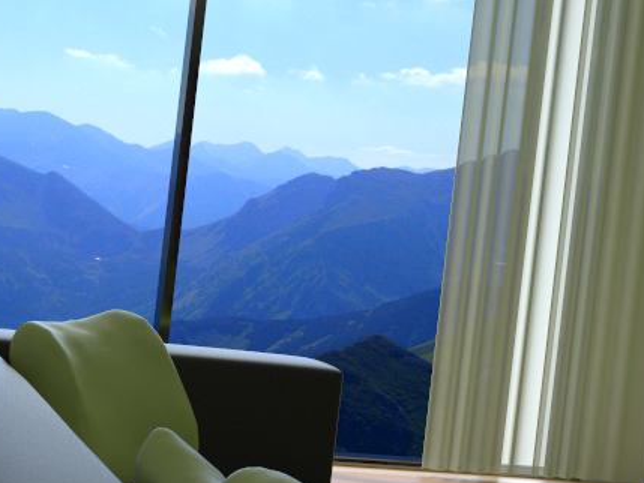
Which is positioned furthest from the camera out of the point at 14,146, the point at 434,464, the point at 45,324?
the point at 14,146

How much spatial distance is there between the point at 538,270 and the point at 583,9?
1092 mm

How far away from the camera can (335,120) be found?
1155cm

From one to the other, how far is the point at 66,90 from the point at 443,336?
6.49 meters

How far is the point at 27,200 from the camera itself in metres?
11.1

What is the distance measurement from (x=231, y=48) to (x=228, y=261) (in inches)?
72.7

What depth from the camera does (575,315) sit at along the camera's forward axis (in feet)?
18.6

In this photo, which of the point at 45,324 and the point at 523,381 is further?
the point at 523,381

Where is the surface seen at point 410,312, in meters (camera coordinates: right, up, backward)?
(0.75, -0.61, -11.48)

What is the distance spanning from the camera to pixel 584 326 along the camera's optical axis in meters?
5.64

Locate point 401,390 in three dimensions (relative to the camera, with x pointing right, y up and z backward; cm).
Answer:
(67, -128, -1149)

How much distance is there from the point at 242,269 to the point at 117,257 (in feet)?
3.55

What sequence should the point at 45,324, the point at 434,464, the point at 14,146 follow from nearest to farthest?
the point at 45,324 < the point at 434,464 < the point at 14,146

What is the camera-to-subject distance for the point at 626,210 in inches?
226

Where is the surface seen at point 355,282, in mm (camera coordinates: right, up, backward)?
(279, -356, -11538)

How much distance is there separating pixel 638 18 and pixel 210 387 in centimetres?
348

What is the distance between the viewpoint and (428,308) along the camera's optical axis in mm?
11466

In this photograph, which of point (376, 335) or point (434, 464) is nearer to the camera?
point (434, 464)

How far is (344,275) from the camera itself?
37.9ft

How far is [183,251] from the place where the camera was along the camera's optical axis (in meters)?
11.5

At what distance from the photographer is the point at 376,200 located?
11.5 m

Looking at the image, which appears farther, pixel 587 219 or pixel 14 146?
pixel 14 146

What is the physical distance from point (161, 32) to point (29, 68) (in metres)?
1.18
